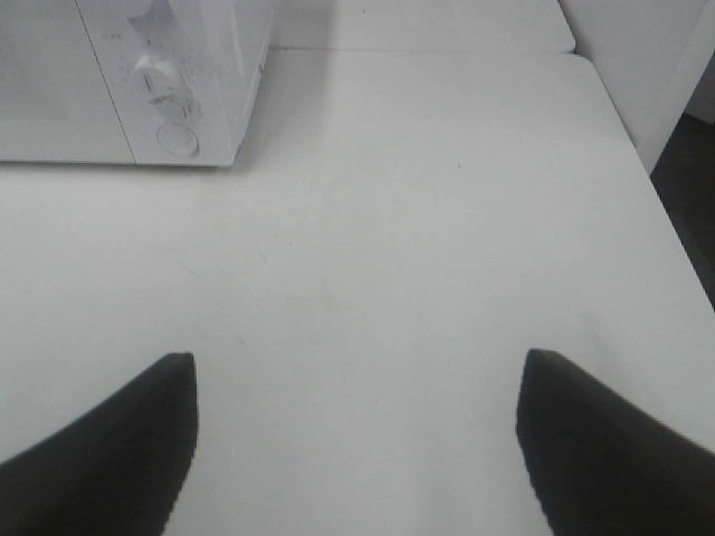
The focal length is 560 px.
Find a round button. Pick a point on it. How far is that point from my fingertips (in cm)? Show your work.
Where the fingertips would meet: at (358, 391), depth ≈ 12.0 cm
Round button: at (177, 140), depth ≈ 50.6 cm
Ahead = object depth - fingertip depth = 50.6 - 12.0 = 38.6 cm
Right of the fingertips ≈ -16.3 cm
Down from the fingertips ≈ -12.7 cm
Distance = √(ahead² + right² + down²) = √(38.6² + (-16.3)² + (-12.7)²) = 43.8 cm
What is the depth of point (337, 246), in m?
0.485
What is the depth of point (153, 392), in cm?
9.6
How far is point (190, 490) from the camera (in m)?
0.348
